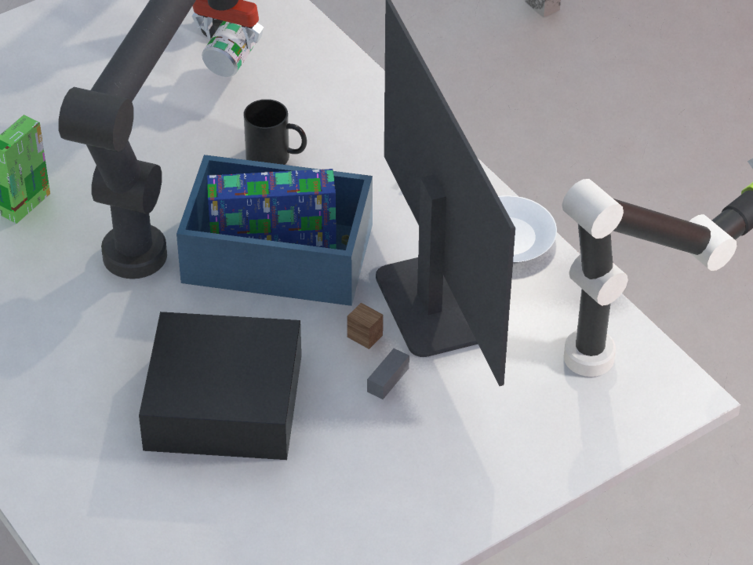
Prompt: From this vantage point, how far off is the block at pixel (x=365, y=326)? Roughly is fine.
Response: 3.5 meters, roughly.

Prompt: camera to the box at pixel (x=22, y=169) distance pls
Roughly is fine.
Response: The depth is 3.6 meters.

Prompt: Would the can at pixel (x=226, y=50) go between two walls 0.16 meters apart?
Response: Yes

